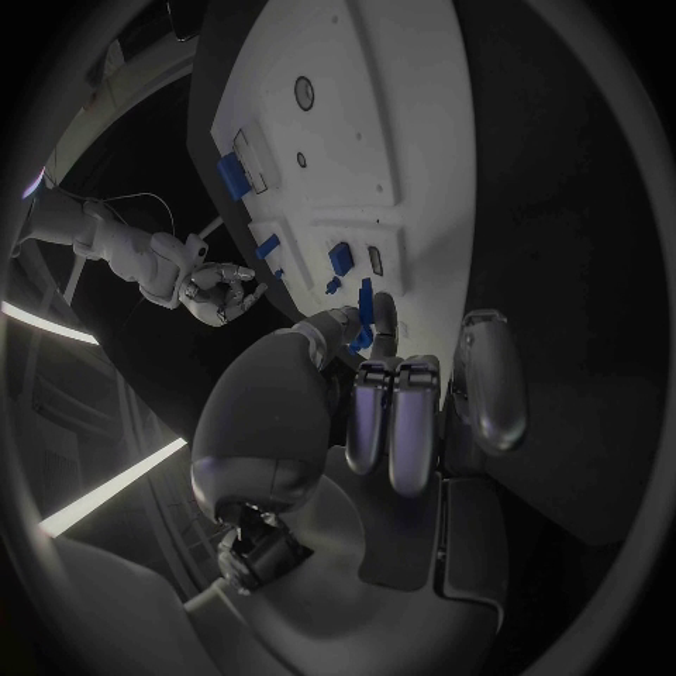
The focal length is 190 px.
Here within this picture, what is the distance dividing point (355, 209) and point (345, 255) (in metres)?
0.04

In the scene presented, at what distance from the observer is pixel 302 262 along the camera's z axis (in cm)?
29.0

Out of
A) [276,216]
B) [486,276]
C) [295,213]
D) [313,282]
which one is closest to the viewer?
[486,276]

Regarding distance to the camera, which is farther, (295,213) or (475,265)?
(295,213)

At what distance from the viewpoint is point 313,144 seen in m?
0.12

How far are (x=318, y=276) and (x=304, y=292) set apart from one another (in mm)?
93

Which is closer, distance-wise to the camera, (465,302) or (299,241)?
(465,302)

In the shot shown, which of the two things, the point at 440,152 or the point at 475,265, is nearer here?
the point at 440,152

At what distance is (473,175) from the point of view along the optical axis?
7.2cm

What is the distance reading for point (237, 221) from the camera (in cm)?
45.3

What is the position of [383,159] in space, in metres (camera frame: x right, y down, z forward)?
(0.027, -0.088, 0.096)

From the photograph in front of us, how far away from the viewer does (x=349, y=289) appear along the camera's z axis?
9.64 inches

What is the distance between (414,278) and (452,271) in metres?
0.04

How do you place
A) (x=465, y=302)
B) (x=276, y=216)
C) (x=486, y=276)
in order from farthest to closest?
(x=276, y=216)
(x=465, y=302)
(x=486, y=276)

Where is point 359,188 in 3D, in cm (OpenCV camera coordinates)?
(1.4, -8.9, 12.4)

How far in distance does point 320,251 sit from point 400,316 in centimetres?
11.2

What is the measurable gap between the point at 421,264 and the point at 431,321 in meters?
0.05

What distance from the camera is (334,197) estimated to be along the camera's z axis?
149 millimetres

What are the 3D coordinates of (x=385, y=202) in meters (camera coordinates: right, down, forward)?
(0.031, -0.075, 0.117)

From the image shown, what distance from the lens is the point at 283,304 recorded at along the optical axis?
614 mm

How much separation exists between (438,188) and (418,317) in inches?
4.05

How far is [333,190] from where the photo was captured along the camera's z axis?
0.472 feet

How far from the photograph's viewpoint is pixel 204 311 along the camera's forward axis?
0.32 meters
